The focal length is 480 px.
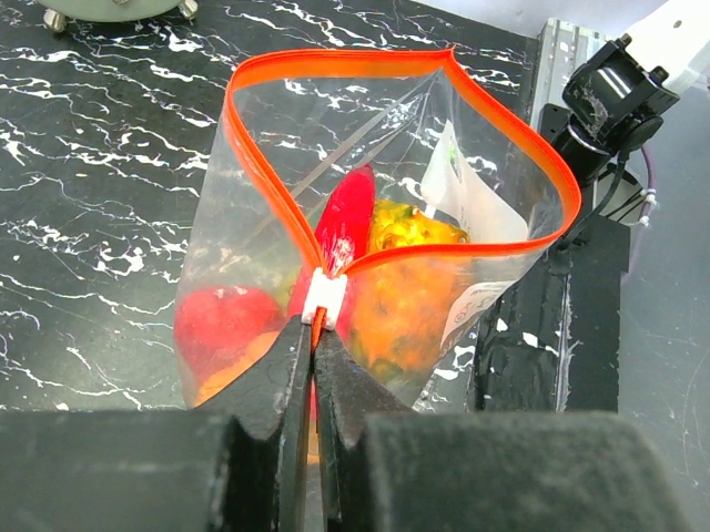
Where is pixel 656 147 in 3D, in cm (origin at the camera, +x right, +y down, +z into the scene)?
(37.7, -14.8, 62.8)

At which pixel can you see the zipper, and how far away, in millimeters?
(413, 61), 237 millimeters

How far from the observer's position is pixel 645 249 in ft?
1.770

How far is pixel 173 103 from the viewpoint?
1.699 ft

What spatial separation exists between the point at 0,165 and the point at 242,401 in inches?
19.62

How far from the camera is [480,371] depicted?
438 mm

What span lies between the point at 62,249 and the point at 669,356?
1.888 ft

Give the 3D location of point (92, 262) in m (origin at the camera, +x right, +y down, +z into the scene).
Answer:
(-0.234, -0.004, 0.410)

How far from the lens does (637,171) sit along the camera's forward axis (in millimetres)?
601

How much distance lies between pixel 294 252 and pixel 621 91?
0.424 meters

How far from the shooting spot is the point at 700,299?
51.9 cm

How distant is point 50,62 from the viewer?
1.690 ft

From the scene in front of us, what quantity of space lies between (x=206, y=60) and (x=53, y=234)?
10.99 inches

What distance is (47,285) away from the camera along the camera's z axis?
39.2cm

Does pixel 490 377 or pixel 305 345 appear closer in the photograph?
pixel 305 345

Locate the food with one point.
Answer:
[405,300]

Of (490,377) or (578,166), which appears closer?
(490,377)

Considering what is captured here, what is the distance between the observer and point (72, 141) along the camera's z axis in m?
0.469

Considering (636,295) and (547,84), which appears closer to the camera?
(636,295)
